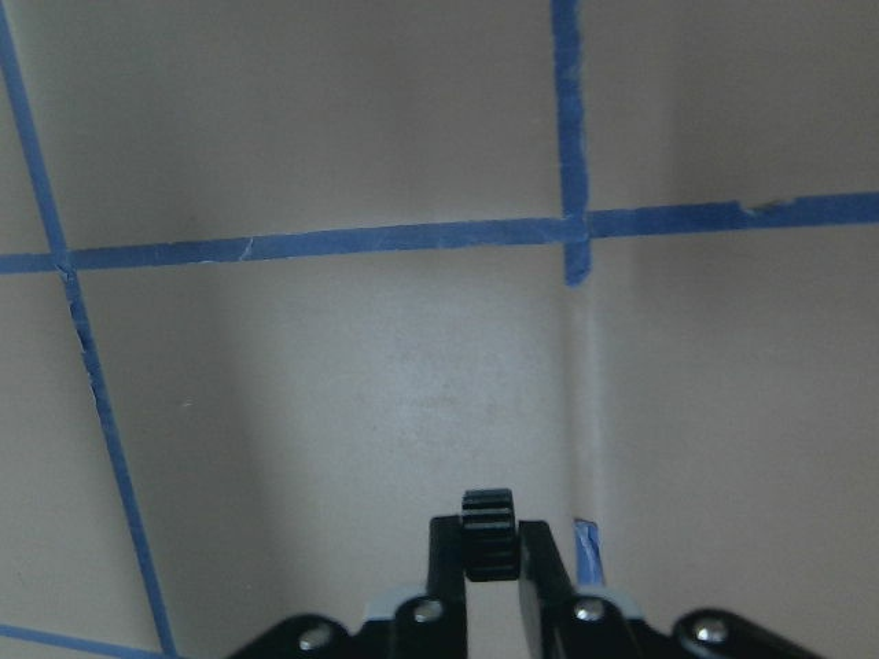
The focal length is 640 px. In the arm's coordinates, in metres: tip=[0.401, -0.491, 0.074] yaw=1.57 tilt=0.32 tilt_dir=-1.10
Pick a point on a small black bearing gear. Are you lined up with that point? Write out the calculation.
Small black bearing gear: pixel (486, 529)
Going straight down, the gripper lands at: (536, 430)
Gap right in the image: about 0.003 m
Gap up in the image: about 0.016 m, ignoring height (the point only appears below the landing spot because of the viewpoint)
Image right, in the arm's axes = (cos(yaw), sin(yaw)) = (cos(1.57), sin(1.57)) = (0.001, 1.000)
Image up, in the arm's axes = (-sin(yaw), cos(yaw)) = (-1.000, 0.001)
Move = gap right * image right + gap up * image up = 0.003 * (0.001, 1.000) + 0.016 * (-1.000, 0.001) = (-0.016, 0.003) m
Target = tip + move = (0.401, -0.491) + (-0.016, 0.003) = (0.385, -0.488) m
Length of the move = sqrt((-0.016)^2 + 0.003^2) = 0.016 m
Lined up (within 0.02 m)? 0.016 < 0.02, so yes
